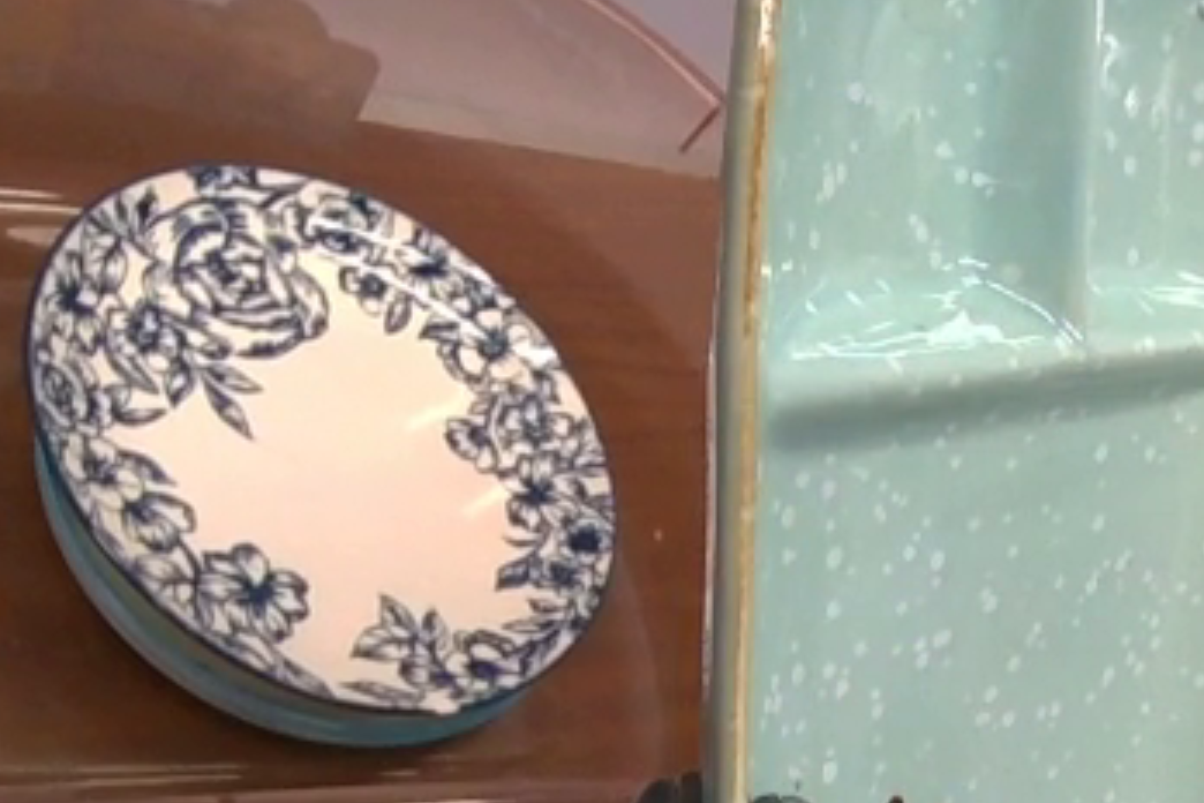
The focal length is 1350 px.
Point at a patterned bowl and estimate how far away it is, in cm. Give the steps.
Location: (323, 475)
Endpoints: (74, 224), (531, 682)
Span in pixels = sqrt((531 - 74)^2 + (682 - 224)^2) = 647 px
Actual span: about 20.8 cm
Depth = focal length * actual span / span in pixels = 1350 * 20.8 / 647 = 43.4 cm
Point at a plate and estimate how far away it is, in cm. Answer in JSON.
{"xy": [1077, 129], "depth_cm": 17.0}
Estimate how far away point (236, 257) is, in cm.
48.2
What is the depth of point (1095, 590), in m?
0.194
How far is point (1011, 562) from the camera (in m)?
0.179
